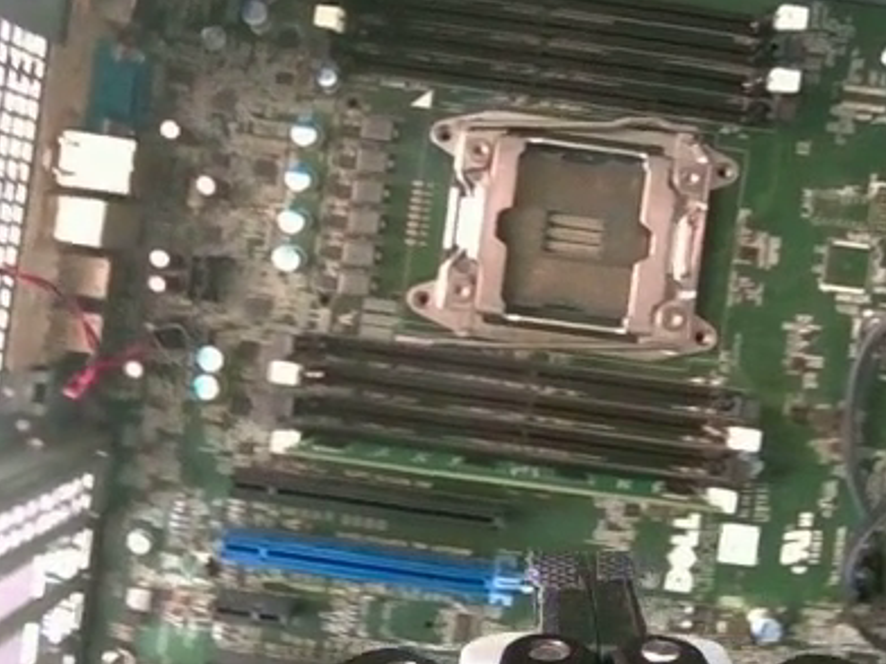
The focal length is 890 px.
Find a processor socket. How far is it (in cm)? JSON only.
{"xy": [575, 220], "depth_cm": 29.8}
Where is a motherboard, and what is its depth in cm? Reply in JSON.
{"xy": [514, 254], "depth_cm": 29.6}
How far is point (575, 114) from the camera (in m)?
0.299
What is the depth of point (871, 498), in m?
0.297
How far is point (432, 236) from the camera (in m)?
0.300
